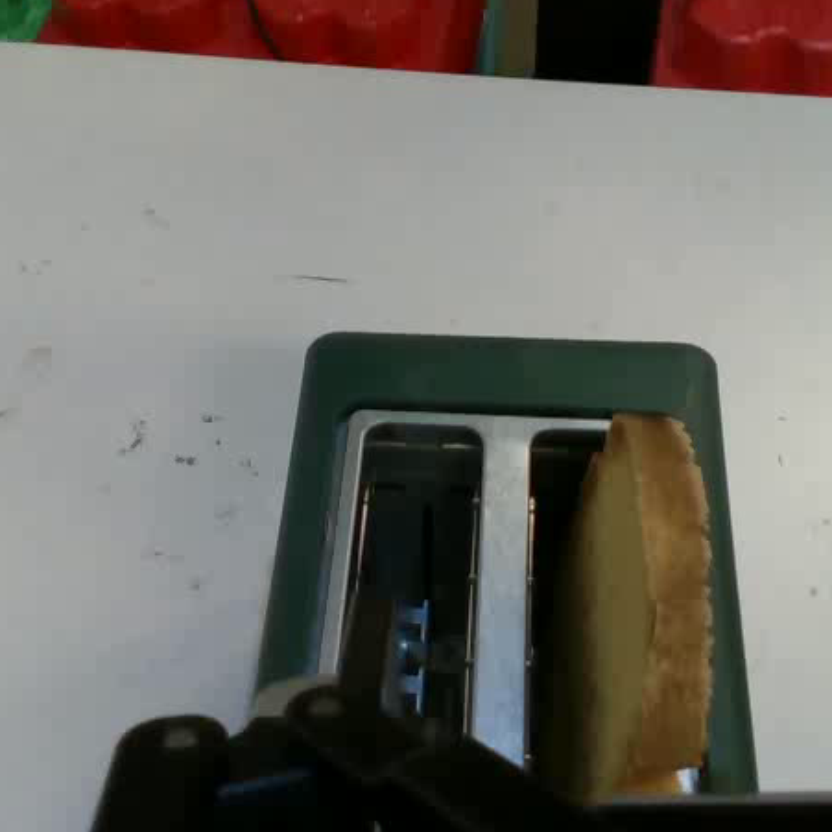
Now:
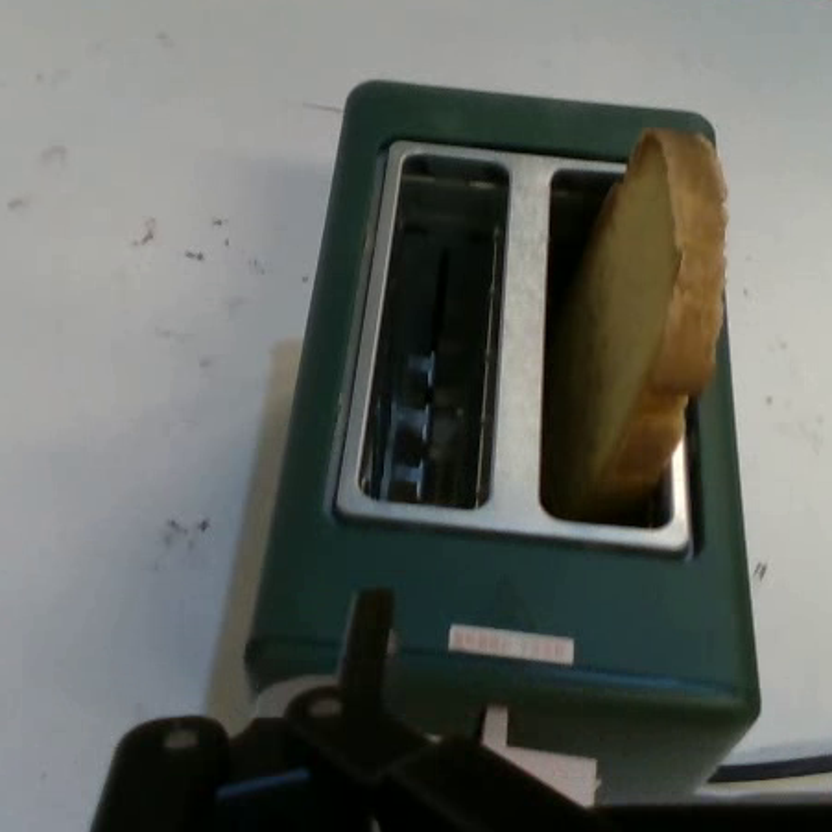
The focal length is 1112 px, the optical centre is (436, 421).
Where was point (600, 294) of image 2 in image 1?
[589, 583]
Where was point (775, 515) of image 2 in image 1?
[828, 731]
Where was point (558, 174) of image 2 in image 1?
[537, 436]
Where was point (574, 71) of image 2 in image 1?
[581, 214]
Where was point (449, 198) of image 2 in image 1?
[420, 459]
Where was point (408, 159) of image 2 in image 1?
[371, 429]
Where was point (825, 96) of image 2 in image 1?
out of view
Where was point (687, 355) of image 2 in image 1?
[671, 734]
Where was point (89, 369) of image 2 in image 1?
[74, 602]
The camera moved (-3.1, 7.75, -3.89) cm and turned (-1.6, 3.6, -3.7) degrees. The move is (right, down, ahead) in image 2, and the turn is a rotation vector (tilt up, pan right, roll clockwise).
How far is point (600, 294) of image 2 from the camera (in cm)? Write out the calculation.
Same point in image 1: (589, 583)
Lens distortion: small
Without the rotation = (589, 583) rotated by (1.6, -3.6, 3.7) degrees = (508, 558)
Parallax in y = 558 − 294 = 264 px
Pixels from centre = 558 − 421 = 137 px
Depth = (focal length × move down − pixels from centre × move ahead) / parallax = (1112 × 7.75 − 137 × (-3.89)) / 264 = (8618 − (-532.93)) / 264 = 9150.93 / 264 = 34.7 cm
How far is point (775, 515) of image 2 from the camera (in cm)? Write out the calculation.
Same point in image 1: (828, 731)
Lens distortion: small
Without the rotation = (828, 731) rotated by (1.6, -3.6, 3.7) degrees = (729, 714)
Parallax in y = 714 − 515 = 199 px
Pixels from centre = 714 − 421 = 293 px
Depth = (focal length × move down − pixels from centre × move ahead) / parallax = (1112 × 7.75 − 293 × (-3.89)) / 199 = (8618 − (-1139.77)) / 199 = 9757.77 / 199 = 49.0 cm
